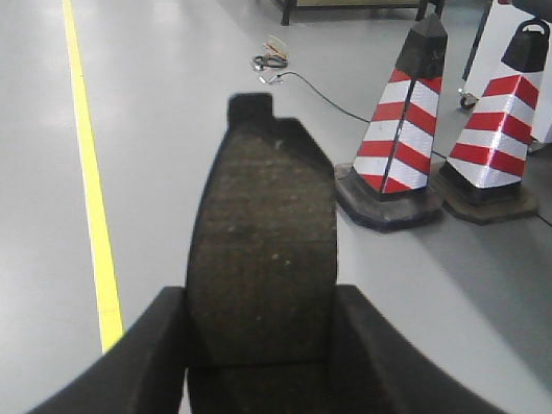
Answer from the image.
the depth at the point at column 356, row 335?
Answer: 0.10 metres
Camera-to-point at column 8, row 42 range?
Answer: 2.79 metres
For this image, determine the depth of the point at column 291, row 146.
Answer: 0.11 metres
